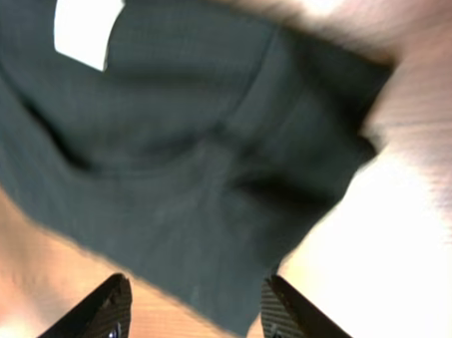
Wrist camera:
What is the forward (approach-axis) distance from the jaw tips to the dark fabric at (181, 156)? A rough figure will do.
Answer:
About 11 cm.
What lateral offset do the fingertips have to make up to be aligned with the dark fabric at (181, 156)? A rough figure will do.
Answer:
Left 1 cm.
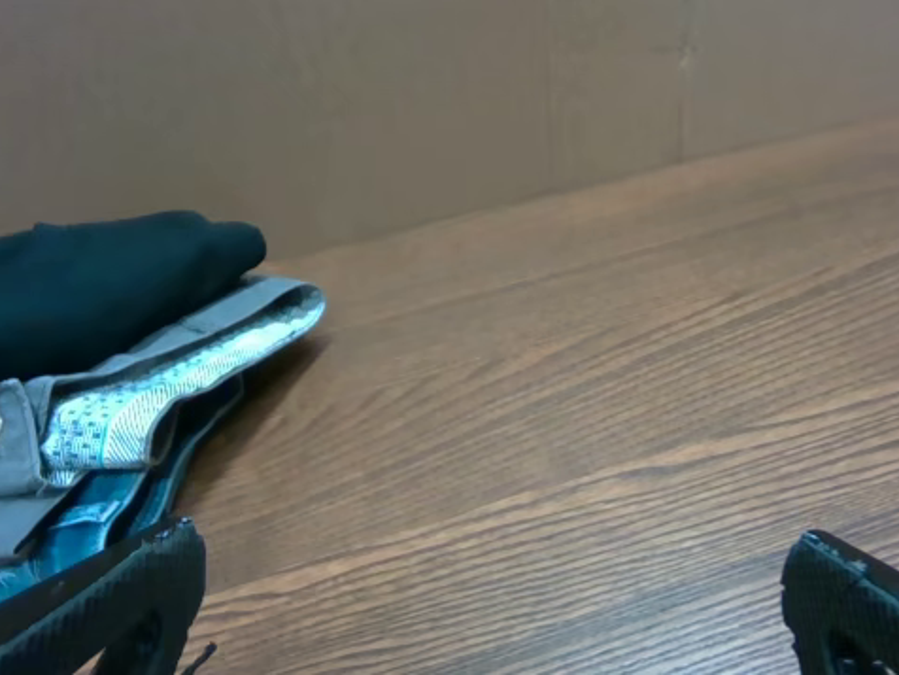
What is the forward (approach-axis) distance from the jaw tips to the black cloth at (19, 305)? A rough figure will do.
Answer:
About 21 cm.
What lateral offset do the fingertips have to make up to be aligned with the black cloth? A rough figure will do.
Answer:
Left 24 cm.
